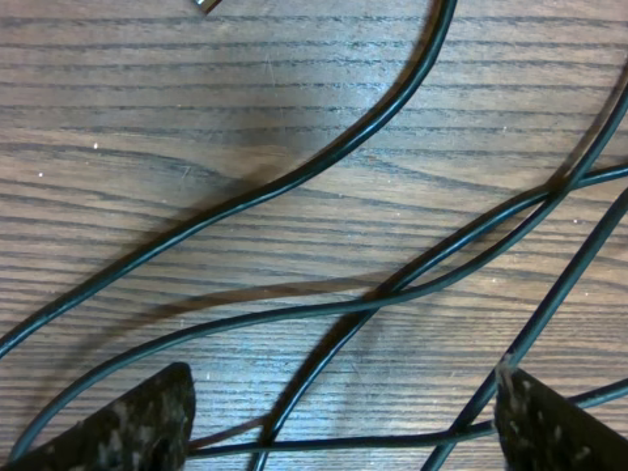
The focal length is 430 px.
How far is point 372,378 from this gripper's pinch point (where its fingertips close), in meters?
0.073

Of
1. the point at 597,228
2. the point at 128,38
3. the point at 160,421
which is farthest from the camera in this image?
the point at 597,228

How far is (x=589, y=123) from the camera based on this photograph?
0.145 metres

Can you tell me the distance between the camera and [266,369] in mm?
160

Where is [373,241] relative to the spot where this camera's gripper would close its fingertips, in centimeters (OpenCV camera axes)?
(1.4, -3.2, 5.6)

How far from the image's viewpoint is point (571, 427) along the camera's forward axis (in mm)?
64

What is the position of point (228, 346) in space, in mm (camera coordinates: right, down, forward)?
(-31, 40, 157)

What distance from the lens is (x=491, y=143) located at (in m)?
0.145

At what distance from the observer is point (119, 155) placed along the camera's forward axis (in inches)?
5.53

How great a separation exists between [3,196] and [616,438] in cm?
17.0

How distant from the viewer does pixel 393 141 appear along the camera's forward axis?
0.470 ft

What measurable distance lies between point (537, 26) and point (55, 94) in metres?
0.156

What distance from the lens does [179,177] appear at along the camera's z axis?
14.3 cm

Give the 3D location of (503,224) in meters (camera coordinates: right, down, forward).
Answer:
(0.070, -0.004, 0.152)

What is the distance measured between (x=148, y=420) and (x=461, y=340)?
0.394 ft

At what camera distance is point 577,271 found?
155 millimetres

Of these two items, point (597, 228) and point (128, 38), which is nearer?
point (128, 38)

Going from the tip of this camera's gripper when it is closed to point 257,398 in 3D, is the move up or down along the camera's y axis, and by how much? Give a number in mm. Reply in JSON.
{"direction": "down", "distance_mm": 28}

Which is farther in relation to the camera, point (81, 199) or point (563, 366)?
point (563, 366)

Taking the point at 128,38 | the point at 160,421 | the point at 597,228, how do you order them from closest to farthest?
the point at 160,421
the point at 128,38
the point at 597,228

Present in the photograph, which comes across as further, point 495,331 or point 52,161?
point 495,331

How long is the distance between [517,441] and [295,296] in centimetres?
8.8

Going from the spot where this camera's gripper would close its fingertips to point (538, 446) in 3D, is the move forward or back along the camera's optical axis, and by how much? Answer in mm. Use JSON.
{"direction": "back", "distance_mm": 20}

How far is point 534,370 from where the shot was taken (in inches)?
6.56

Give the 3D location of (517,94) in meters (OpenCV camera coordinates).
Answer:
(0.071, -0.049, 0.142)

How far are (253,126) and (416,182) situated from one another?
0.192ft

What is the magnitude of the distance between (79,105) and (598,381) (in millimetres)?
221
